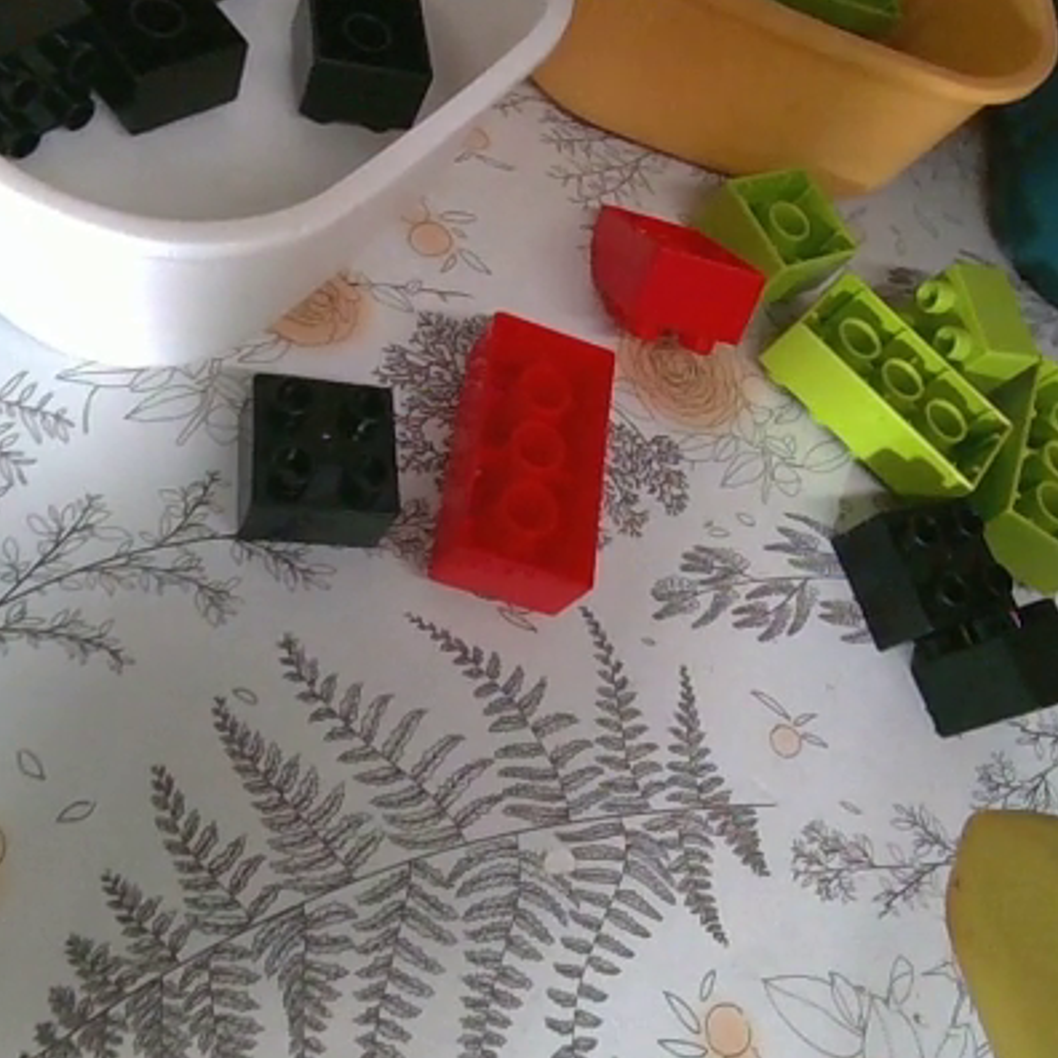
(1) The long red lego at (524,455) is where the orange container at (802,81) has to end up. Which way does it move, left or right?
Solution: left
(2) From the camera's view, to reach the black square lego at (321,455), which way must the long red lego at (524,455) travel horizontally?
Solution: left
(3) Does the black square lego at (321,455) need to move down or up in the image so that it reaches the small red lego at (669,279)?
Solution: up
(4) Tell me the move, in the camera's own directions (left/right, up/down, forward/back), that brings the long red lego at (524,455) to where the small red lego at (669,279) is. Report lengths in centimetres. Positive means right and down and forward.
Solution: 3.9, -4.5, 2.4
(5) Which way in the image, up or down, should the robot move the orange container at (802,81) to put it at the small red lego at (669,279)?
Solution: down
